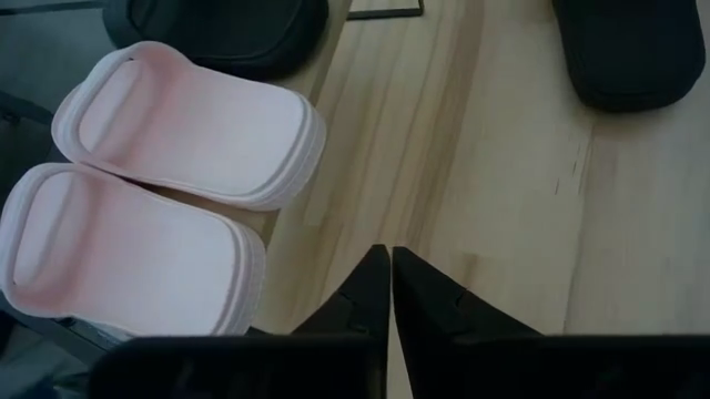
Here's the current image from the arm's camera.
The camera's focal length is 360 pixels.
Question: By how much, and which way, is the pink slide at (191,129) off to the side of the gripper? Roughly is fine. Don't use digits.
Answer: Left one hundred nineteen millimetres

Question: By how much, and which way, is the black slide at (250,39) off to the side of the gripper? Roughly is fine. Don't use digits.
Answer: Left eighty-five millimetres

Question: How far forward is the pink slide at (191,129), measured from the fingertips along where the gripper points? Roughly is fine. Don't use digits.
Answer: One hundred thirty-nine millimetres

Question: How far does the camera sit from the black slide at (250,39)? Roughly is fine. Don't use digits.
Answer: Two hundred forty-six millimetres

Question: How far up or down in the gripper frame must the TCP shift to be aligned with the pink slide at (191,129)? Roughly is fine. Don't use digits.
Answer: Up twenty-one millimetres

